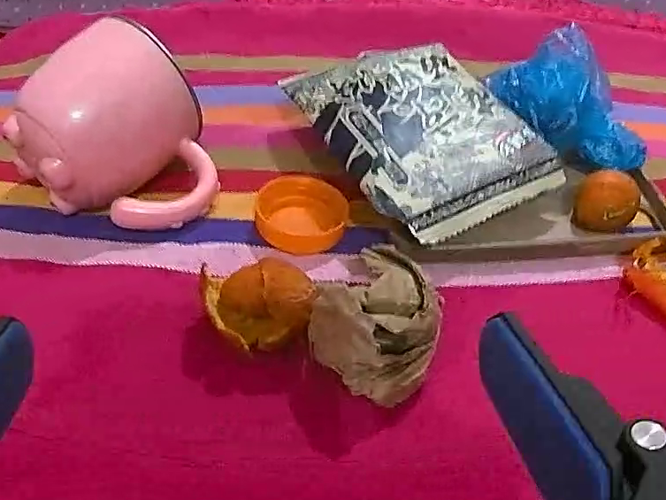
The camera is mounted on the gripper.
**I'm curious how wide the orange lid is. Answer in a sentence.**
My estimate is 4.2 cm.

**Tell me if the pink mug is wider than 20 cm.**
No.

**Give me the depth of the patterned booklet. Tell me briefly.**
Somewhere near 22.9 cm.

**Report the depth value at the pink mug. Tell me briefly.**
Looks like 22.4 cm.

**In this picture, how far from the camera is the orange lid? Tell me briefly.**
24.2 cm or so.

